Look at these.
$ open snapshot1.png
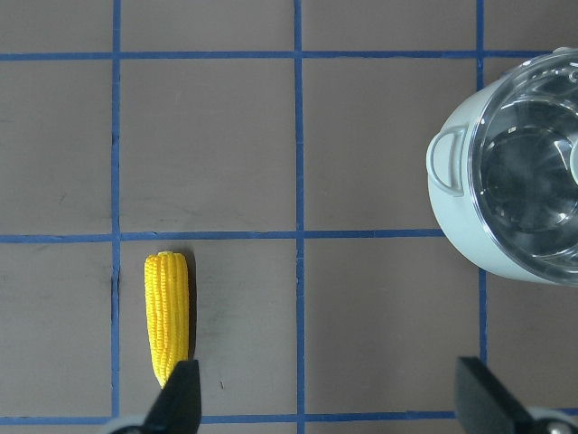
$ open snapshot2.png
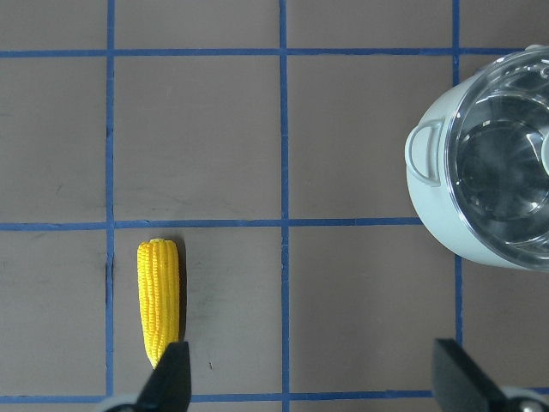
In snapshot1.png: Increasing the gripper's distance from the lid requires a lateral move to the left.
